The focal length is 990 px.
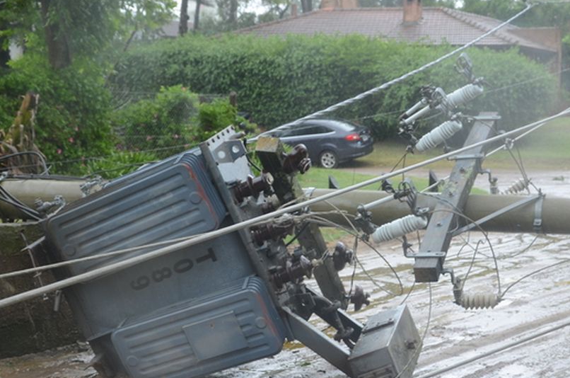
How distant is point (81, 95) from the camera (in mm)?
20849

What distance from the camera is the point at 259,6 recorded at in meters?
63.1

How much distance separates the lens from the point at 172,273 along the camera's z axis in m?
8.03

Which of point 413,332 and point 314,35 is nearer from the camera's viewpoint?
point 413,332

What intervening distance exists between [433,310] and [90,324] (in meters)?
4.29

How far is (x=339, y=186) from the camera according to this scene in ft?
33.9

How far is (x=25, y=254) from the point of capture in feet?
31.0

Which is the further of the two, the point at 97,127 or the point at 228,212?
the point at 97,127

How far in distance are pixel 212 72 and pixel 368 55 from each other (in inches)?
260

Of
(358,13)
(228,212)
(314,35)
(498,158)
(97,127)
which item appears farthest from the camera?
(358,13)

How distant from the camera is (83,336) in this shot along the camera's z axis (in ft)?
31.3

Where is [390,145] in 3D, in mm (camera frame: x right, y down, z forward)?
(3746, -1541, 35019)

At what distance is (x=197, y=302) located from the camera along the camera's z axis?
7.88 m

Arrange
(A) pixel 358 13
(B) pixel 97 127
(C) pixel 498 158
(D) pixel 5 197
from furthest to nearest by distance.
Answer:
1. (A) pixel 358 13
2. (C) pixel 498 158
3. (B) pixel 97 127
4. (D) pixel 5 197

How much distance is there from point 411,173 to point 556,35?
2497 cm

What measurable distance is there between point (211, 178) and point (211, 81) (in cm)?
3163

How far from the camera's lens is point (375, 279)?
13030mm

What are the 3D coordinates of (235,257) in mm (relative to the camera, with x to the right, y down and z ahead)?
(-389, 544, 7919)

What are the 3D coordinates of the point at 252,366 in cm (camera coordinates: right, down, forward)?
(-30, 164, 917)

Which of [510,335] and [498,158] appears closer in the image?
[510,335]

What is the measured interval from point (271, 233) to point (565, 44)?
43917 millimetres

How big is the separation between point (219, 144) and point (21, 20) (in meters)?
16.5

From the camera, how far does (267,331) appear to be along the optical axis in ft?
25.2
